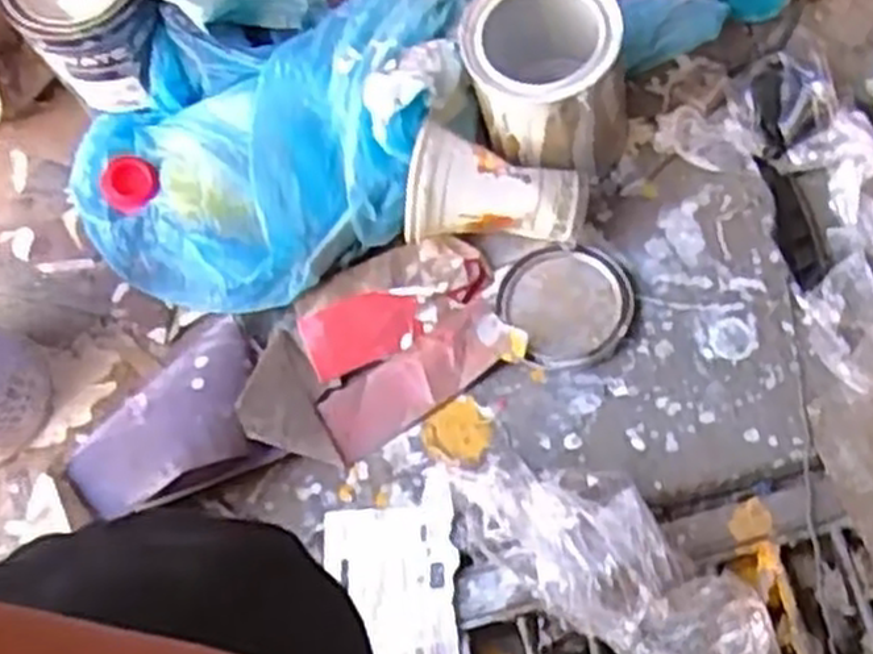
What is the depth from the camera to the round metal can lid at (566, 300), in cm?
72.1
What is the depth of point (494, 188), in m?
0.68
